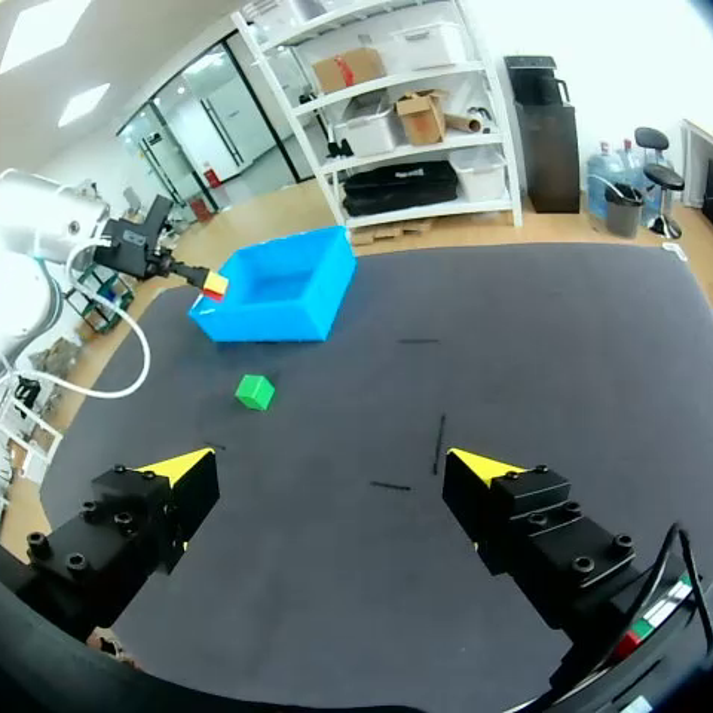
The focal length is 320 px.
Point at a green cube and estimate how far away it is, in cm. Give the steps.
Pixel: (256, 389)
Endpoints: (238, 383), (273, 400)
Apparent size = √((273 − 238)² + (400 − 383)²) = 39 px
True size ≈ 4.7 cm
Depth = focal length × true size ÷ apparent size = 320 × 4.7 ÷ 39 = 38.6 cm
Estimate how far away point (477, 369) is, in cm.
29.4
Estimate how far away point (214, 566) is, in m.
0.245
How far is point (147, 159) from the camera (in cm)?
343.1
